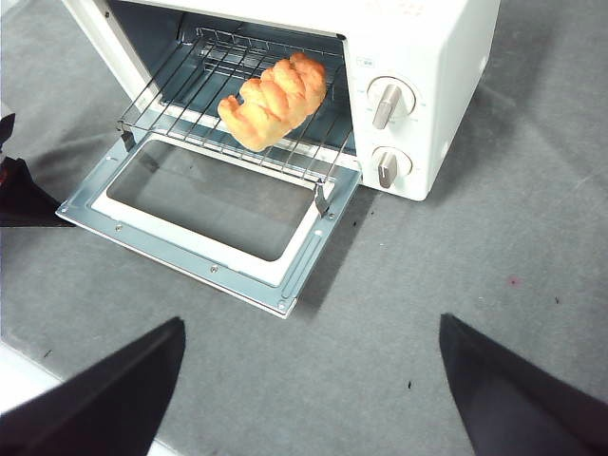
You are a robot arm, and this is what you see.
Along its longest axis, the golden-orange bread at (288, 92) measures 10.6 cm.
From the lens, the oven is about 47.3 cm away.
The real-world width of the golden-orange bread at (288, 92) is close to 5.6 cm.
